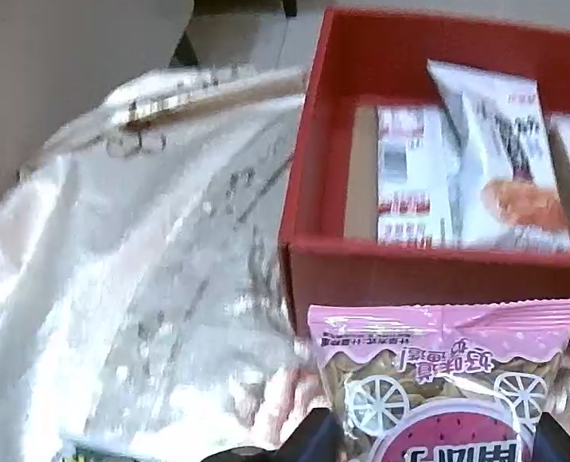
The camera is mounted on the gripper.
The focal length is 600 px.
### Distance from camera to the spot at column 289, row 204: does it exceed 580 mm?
no

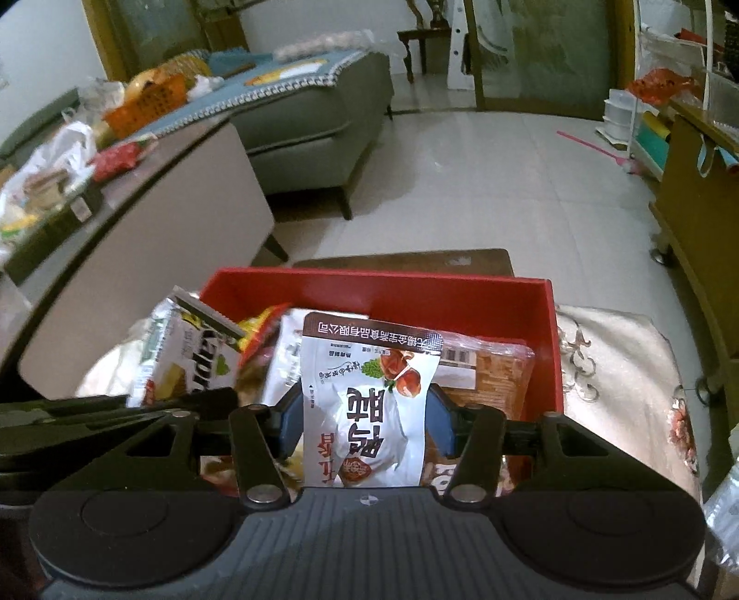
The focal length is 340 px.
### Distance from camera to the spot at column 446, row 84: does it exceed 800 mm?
yes

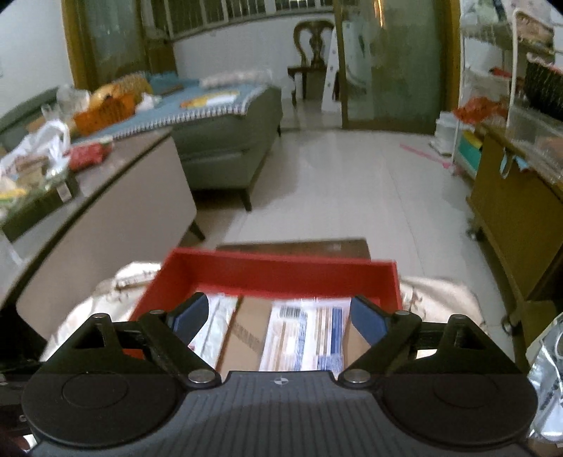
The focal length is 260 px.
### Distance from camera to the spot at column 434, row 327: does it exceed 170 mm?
no

